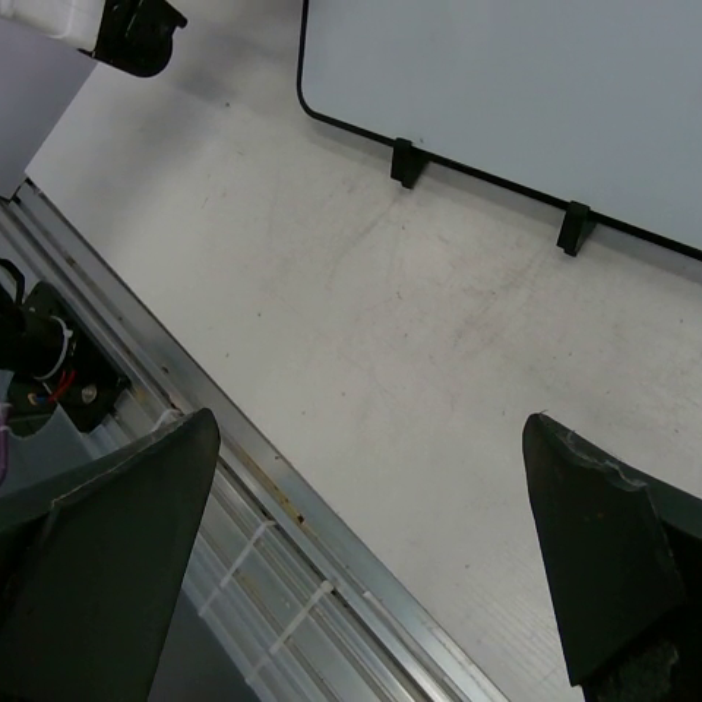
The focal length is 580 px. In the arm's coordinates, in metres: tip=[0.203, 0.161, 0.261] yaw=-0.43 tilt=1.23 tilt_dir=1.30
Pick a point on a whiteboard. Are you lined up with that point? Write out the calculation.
Whiteboard: at (701, 120)
Going straight down, the gripper lands at: (544, 494)
Error right in the picture ≈ 0.114 m
Error up in the picture ≈ 0.191 m
Picture right, in the arm's axes = (cos(yaw), sin(yaw)) = (cos(-0.43), sin(-0.43)) = (0.909, -0.417)
Picture up, in the arm's axes = (-sin(yaw), cos(yaw)) = (0.417, 0.909)
Move = error right × picture right + error up × picture up = 0.114 × (0.909, -0.417) + 0.191 × (0.417, 0.909) = (0.183, 0.126) m
New position = tip + move = (0.203, 0.161) + (0.183, 0.126) = (0.386, 0.287) m
Length of the move = √(0.183² + 0.126²) = 0.222 m
Lined up (within 0.02 m)? 0.222 ≥ 0.02, so no
